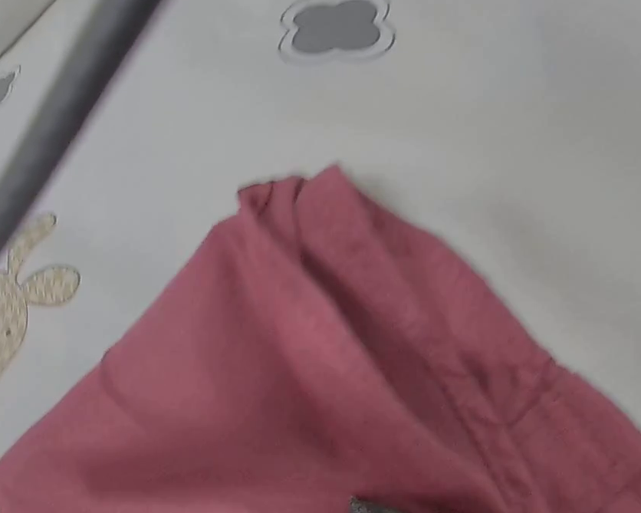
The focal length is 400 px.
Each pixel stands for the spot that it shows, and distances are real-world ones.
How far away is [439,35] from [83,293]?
0.519 feet

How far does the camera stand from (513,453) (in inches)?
3.13

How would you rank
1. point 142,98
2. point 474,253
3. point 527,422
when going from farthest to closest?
1. point 142,98
2. point 474,253
3. point 527,422

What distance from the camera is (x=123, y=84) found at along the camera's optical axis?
0.166 m

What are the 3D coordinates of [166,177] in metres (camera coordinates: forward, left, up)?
(0.138, 0.054, 0.030)

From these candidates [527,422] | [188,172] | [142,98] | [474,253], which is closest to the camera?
[527,422]

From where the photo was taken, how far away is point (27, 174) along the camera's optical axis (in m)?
0.161

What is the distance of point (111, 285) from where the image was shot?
12.4cm

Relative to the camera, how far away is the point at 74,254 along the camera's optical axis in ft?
0.436

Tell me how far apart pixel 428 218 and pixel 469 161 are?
2.2cm

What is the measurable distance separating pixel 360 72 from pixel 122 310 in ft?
0.380

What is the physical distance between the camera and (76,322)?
12.1 cm

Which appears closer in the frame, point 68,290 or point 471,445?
point 471,445

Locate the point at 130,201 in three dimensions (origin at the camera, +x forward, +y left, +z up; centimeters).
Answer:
(13.7, 6.9, 2.2)

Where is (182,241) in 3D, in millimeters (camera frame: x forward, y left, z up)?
(125, 44, 5)

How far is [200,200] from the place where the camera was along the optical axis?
130 mm

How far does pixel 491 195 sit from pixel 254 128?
7.8cm

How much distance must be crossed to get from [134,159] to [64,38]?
14.5 centimetres

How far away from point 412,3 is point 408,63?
0.112ft

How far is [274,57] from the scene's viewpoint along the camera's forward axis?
0.493 ft

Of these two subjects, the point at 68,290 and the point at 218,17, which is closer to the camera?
the point at 68,290

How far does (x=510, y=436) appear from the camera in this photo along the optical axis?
82 mm

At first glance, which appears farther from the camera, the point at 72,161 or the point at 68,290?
the point at 72,161
